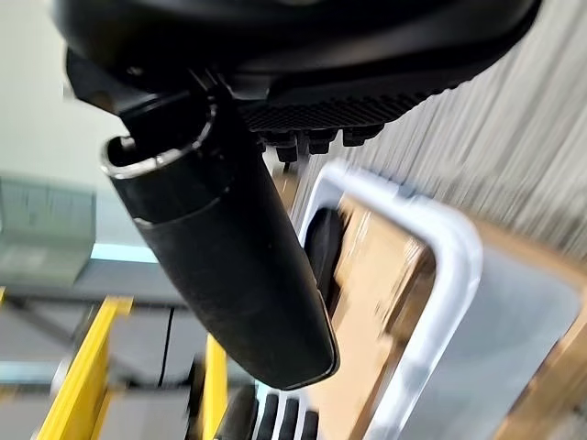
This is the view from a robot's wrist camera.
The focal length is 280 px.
Prompt: Give the depth of pixel (358, 254) relative to the camera. In centimeters, please. Just the number.
Response: 44.8

Prompt: Of pixel (324, 146) and pixel (300, 262), which sits deeper in the scene?
Response: pixel (324, 146)

Prompt: Where along the depth axis is pixel (282, 338), counting from the camera in centimeters? Just the number.
Response: 7.8

